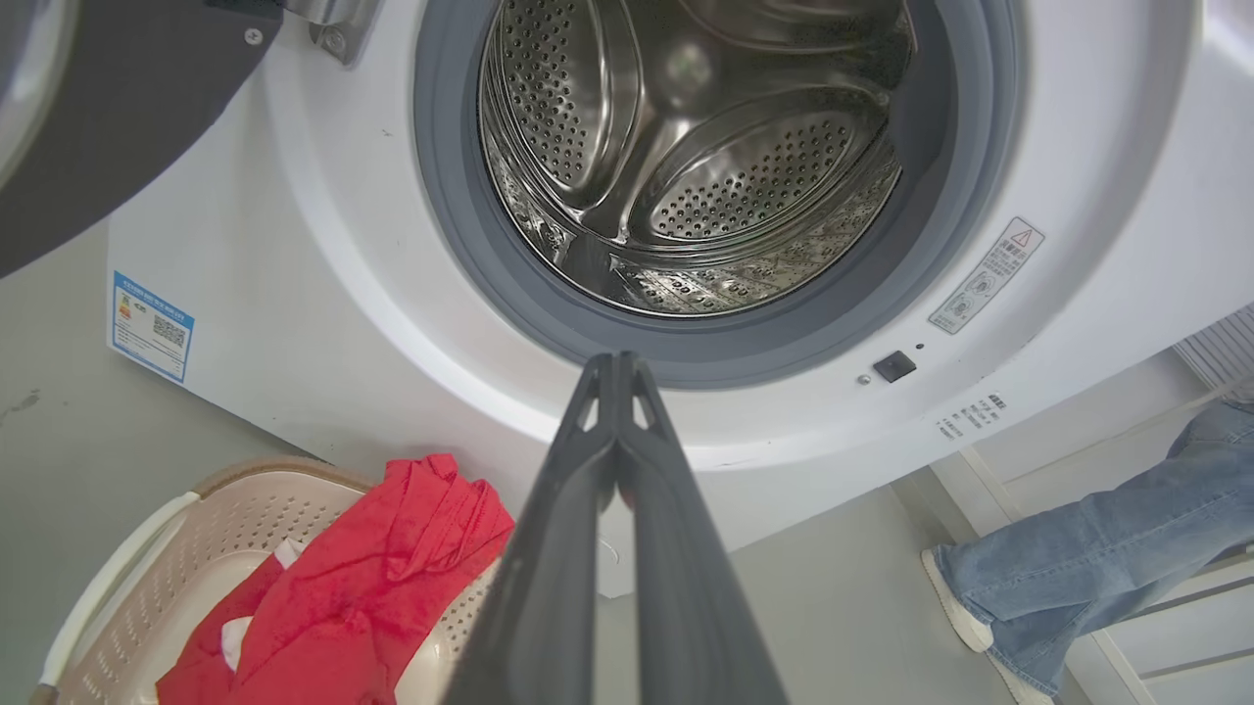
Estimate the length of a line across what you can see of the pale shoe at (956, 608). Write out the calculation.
Actual size ≈ 29.6 cm
Edges: (922, 564), (987, 649)
Size in pixels = √((987 - 922)² + (649 - 564)²) = 107 px
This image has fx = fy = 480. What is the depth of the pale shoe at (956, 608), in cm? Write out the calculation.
Depth = focal length × actual size / size in pixels = 480 × 29.6 / 107 = 132.8 cm
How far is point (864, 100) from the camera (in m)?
0.593
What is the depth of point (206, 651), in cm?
34.6
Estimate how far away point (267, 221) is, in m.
0.316
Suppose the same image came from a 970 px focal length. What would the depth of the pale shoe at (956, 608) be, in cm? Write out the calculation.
Depth = focal length × actual size / size in pixels = 970 × 29.6 / 107 = 268.3 cm
